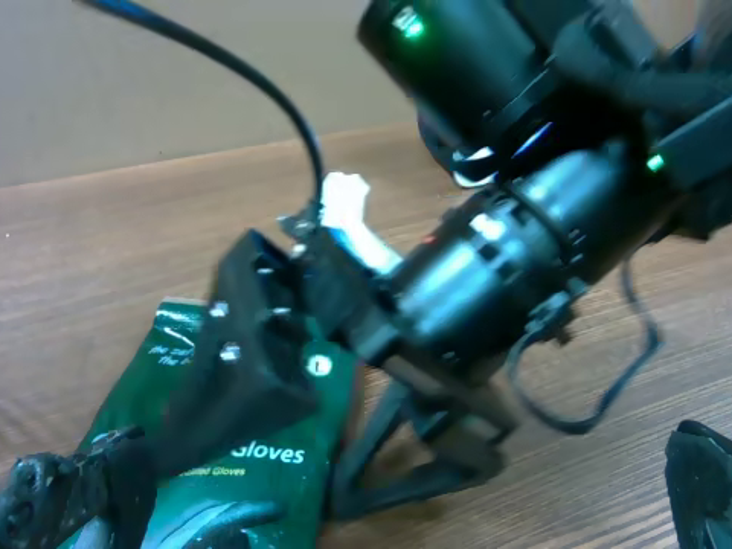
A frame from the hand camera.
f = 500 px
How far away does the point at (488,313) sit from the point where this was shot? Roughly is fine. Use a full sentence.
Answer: The scene depth at the point at (488,313) is 162 millimetres.
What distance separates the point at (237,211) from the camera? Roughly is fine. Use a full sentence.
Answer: Relative to the camera, the point at (237,211) sits at a depth of 475 millimetres.
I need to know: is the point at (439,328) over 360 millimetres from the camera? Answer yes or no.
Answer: no
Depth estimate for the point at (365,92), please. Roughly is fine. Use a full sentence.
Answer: The image puts the point at (365,92) at a depth of 594 millimetres.
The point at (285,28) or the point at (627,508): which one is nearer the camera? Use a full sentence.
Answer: In this photo, of the point at (285,28) and the point at (627,508), the one closer to the camera is the point at (627,508).
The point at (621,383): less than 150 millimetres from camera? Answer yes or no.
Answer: no
